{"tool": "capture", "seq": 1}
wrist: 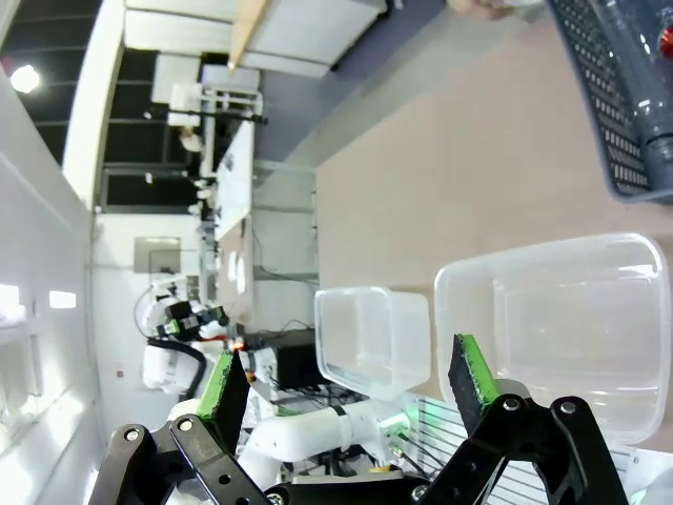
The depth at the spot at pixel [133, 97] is 4.56 meters.
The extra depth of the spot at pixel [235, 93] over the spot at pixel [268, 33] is 2.13 meters.
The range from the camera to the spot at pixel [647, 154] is 0.32 meters.
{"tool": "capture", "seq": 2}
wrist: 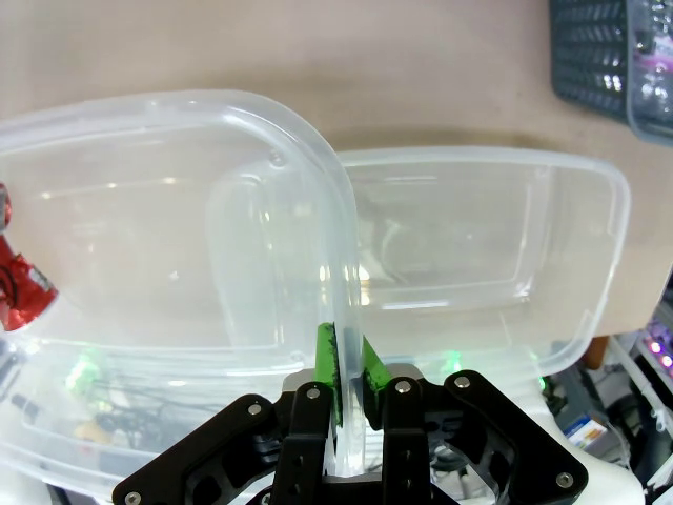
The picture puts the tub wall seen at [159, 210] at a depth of 0.30 meters.
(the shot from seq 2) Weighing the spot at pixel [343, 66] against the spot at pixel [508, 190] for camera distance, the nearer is the spot at pixel [343, 66].
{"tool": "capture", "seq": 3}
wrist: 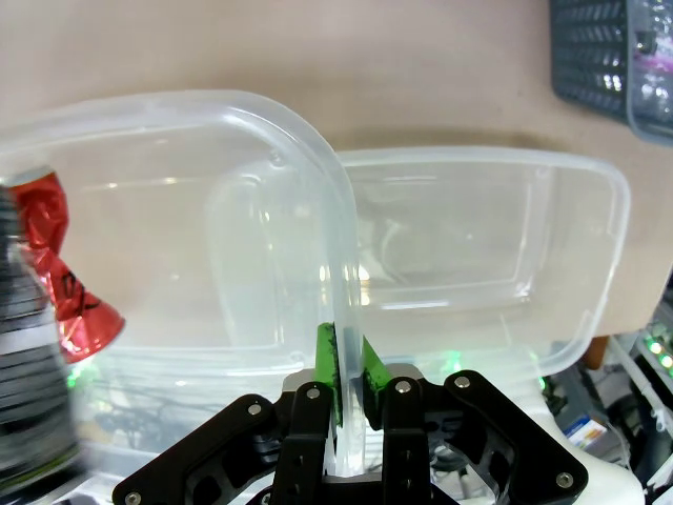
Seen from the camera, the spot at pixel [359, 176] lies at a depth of 0.33 meters.
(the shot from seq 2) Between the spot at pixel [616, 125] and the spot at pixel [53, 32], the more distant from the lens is the spot at pixel [616, 125].
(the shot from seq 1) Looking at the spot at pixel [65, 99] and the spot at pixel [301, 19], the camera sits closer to the spot at pixel [301, 19].
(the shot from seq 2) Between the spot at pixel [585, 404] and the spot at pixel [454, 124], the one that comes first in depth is the spot at pixel [454, 124].
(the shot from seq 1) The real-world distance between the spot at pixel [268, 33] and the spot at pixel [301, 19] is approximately 0.28 meters.
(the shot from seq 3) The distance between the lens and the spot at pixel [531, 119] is 0.30 meters.
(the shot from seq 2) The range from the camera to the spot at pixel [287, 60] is 0.28 meters.
